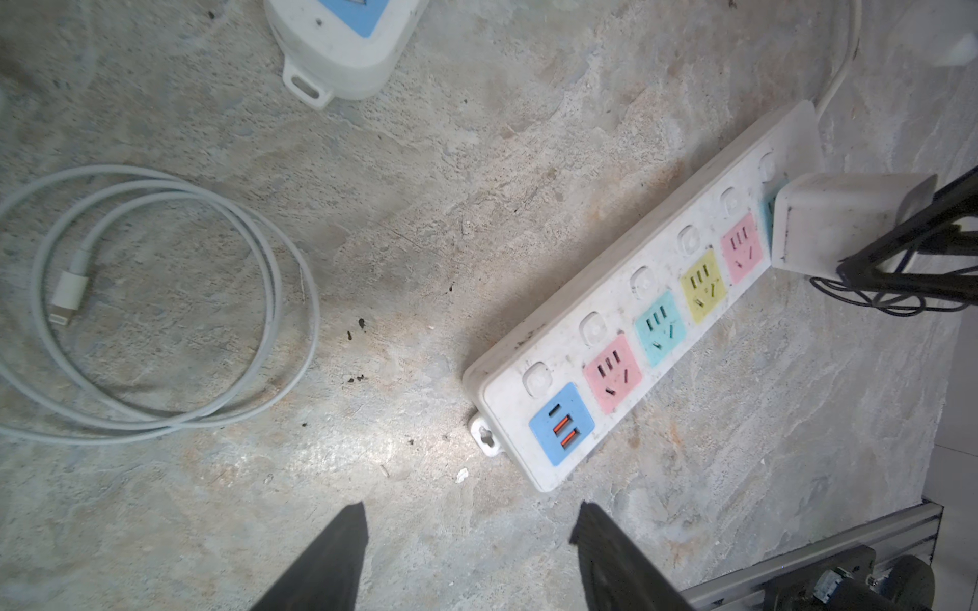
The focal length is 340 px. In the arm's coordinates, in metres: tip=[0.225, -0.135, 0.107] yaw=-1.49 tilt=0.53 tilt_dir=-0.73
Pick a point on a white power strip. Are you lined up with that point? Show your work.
White power strip: pixel (562, 378)
Spot straight below the gripper: (405, 400)
Gap right in the picture ≈ 0.077 m
Gap up in the picture ≈ 0.011 m
Picture right, in the arm's axes = (cos(yaw), sin(yaw)) = (cos(-1.49), sin(-1.49)) = (0.081, -0.997)
Picture up, in the arm's axes = (-sin(yaw), cos(yaw)) = (0.997, 0.081)
Move = gap right × picture right + gap up × picture up = 0.077 × (0.081, -0.997) + 0.011 × (0.997, 0.081) = (0.017, -0.076) m
Target = tip + move = (0.225, -0.135) + (0.017, -0.076) = (0.242, -0.211) m
Distance to move = √(0.017² + (-0.076)²) = 0.078 m
Lined up (within 0.02 m)? 0.078 ≥ 0.02, so no
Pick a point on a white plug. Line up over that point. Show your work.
White plug: pixel (73, 283)
Spot straight below the gripper: (405, 400)
Gap right in the picture ≈ -0.121 m
Gap up in the picture ≈ 0.060 m
Picture right, in the arm's axes = (cos(yaw), sin(yaw)) = (cos(-1.49), sin(-1.49)) = (0.081, -0.997)
Picture up, in the arm's axes = (-sin(yaw), cos(yaw)) = (0.997, 0.081)
Move = gap right × picture right + gap up × picture up = -0.121 × (0.081, -0.997) + 0.060 × (0.997, 0.081) = (0.050, 0.125) m
Target = tip + move = (0.225, -0.135) + (0.050, 0.125) = (0.275, -0.010) m
Distance to move = √(0.050² + 0.125²) = 0.135 m
Lined up to begin with (within 0.02 m)? 0.135 ≥ 0.02, so no
